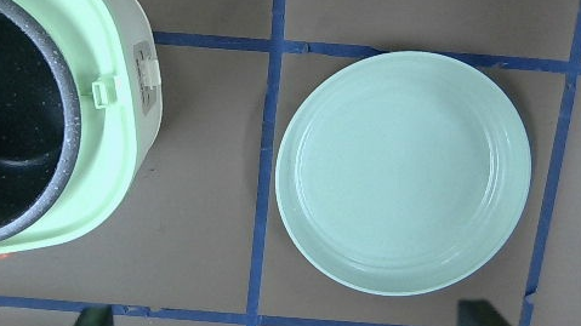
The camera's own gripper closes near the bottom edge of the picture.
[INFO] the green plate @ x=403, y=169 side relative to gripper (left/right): right
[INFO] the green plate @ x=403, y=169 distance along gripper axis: 29.9 centimeters
